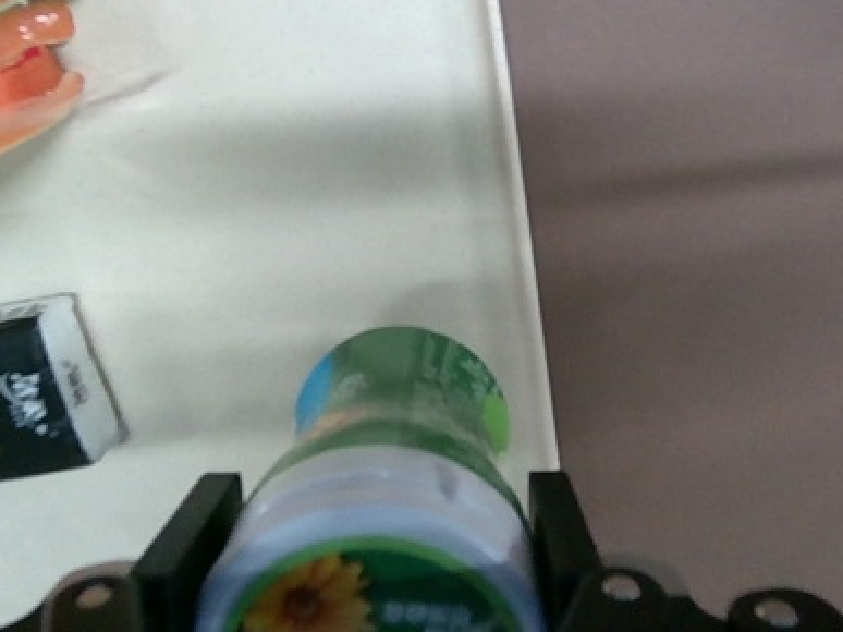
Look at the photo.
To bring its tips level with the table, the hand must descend 5in.
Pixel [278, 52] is 0in above the table.
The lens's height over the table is 10in.
